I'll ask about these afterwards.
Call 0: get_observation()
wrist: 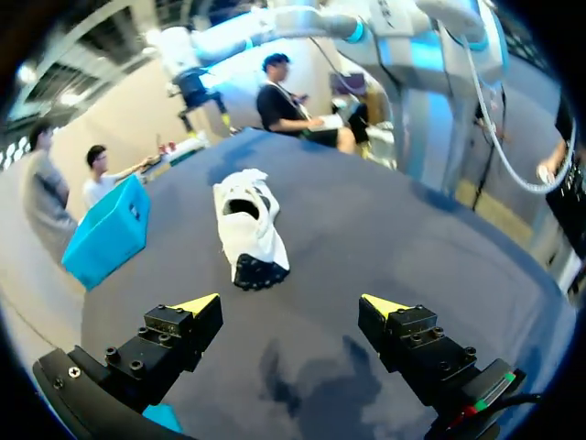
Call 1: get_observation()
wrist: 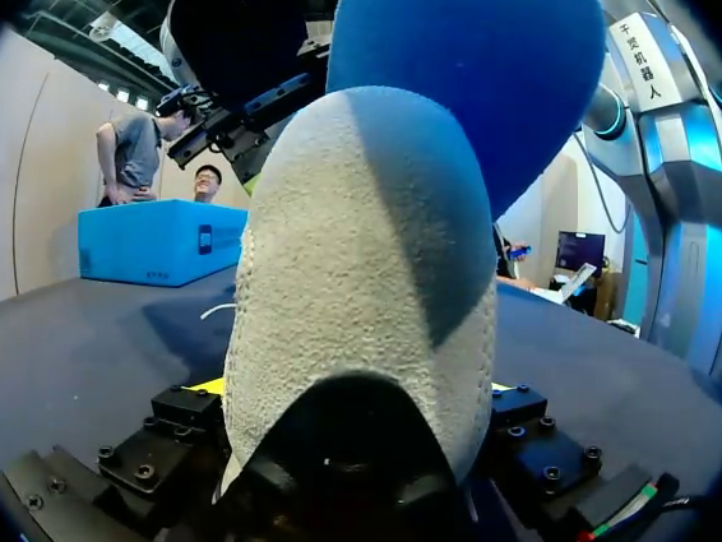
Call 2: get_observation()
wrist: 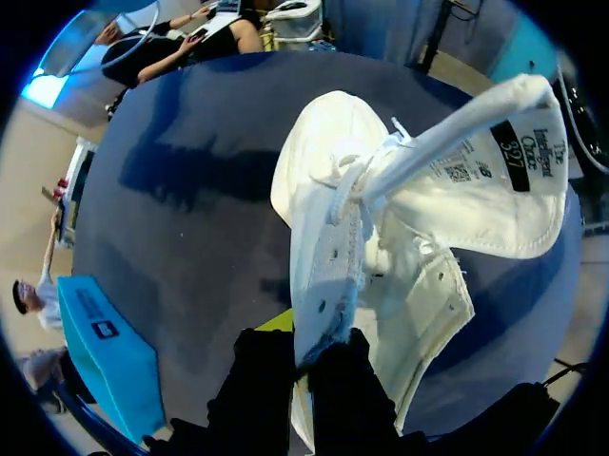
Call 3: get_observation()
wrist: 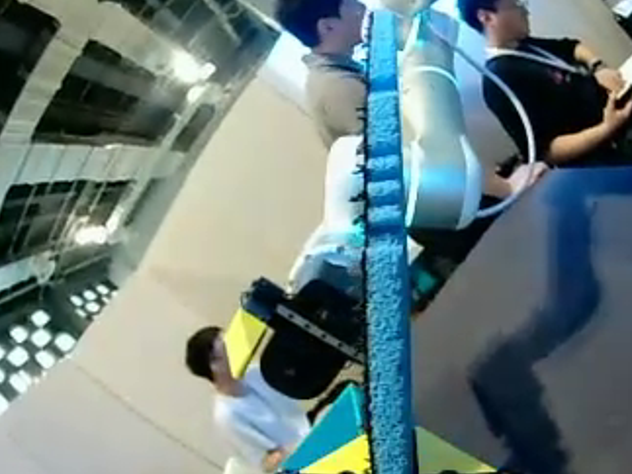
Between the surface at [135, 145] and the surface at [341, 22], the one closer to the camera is the surface at [341, 22].
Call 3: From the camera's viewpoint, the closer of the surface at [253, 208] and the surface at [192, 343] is the surface at [192, 343].
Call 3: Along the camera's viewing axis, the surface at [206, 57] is 556.5 cm out.
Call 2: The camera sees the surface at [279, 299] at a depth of 23.4 cm.
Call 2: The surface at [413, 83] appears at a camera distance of 23.2 cm.
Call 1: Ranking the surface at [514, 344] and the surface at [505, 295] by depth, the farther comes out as the surface at [505, 295].
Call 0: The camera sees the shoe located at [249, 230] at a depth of 22.2 cm.
